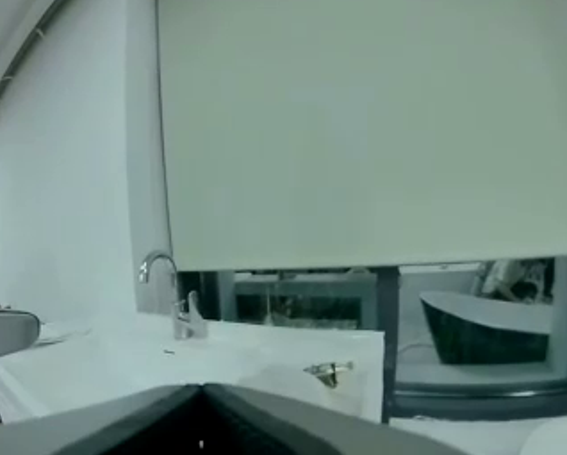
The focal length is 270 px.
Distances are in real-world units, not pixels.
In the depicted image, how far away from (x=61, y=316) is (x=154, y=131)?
3.371ft

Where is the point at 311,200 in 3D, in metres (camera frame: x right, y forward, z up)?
(0.082, 0.814, 0.078)

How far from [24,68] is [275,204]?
2.212m

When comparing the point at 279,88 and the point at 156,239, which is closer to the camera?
the point at 279,88

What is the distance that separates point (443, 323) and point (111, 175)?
167.9cm

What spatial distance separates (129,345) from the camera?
0.667 m

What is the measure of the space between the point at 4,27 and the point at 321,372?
274.9 cm

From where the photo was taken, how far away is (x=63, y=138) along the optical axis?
3.281 feet

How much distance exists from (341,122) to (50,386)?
1.068 m

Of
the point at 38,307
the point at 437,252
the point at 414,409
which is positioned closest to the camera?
the point at 437,252

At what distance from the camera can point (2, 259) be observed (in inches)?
51.76

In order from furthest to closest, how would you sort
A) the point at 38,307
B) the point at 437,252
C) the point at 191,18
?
1. the point at 38,307
2. the point at 191,18
3. the point at 437,252

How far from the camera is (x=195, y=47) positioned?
0.955m

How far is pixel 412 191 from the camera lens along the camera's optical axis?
727 mm

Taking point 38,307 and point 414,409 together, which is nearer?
point 414,409

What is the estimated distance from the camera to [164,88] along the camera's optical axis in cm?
100.3

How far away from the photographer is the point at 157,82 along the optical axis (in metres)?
1.025

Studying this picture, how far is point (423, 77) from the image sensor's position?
2.333 feet

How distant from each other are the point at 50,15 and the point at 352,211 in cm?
222.2

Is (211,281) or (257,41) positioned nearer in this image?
(257,41)

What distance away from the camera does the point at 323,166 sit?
2.632 ft

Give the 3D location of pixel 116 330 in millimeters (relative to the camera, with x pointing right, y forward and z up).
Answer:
(-530, 724, -341)

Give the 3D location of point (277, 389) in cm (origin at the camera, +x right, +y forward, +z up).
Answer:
(0.1, 35.4, -23.2)
